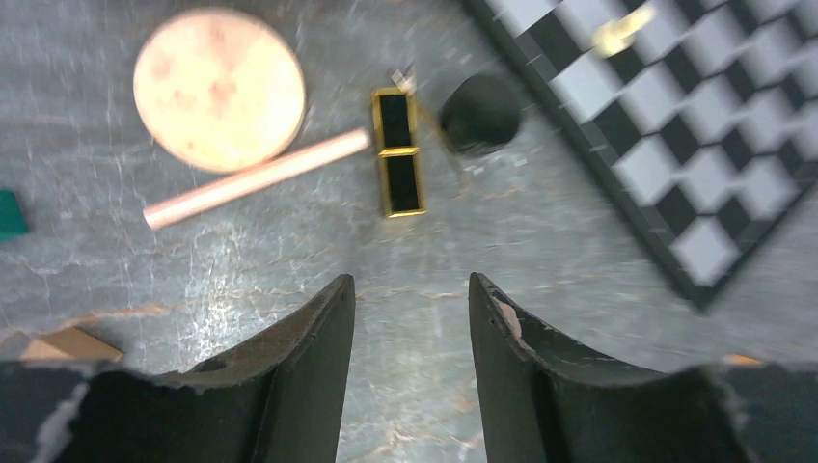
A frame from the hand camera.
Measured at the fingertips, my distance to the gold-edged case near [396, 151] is 0.113m.
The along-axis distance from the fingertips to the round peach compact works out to 0.128m.
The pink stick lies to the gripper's left.
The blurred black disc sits 0.134m from the gripper's fingertips.
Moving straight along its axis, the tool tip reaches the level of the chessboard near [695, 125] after 0.162m.
